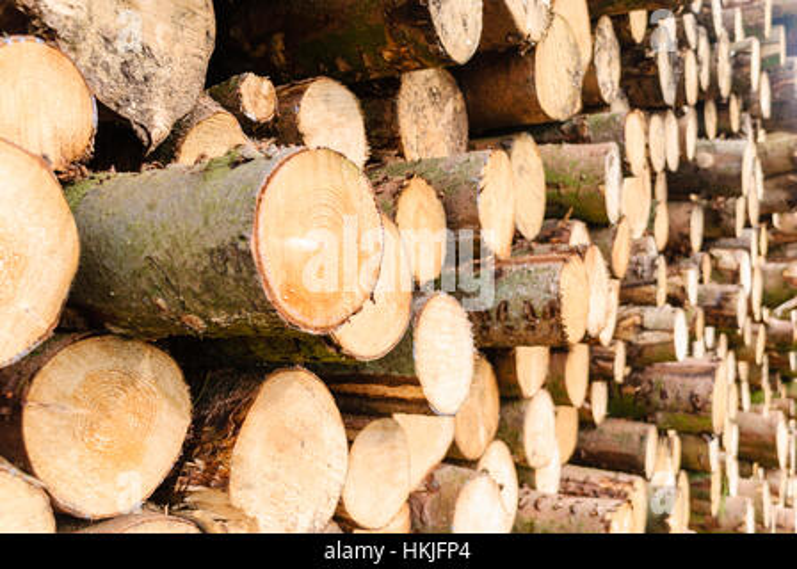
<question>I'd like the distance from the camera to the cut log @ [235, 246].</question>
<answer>Approximately 161 centimetres.</answer>
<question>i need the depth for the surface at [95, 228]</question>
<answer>Approximately 173 centimetres.</answer>
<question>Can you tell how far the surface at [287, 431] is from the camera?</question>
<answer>202 centimetres, roughly.</answer>
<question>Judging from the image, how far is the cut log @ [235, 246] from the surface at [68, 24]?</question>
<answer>Straight line: 60 centimetres.</answer>
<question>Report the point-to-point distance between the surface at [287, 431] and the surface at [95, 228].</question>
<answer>55 centimetres</answer>
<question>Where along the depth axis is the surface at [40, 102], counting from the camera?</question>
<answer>The surface at [40, 102] sits about 175 centimetres away.</answer>
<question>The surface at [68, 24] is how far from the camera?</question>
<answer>Roughly 188 centimetres from the viewpoint.</answer>
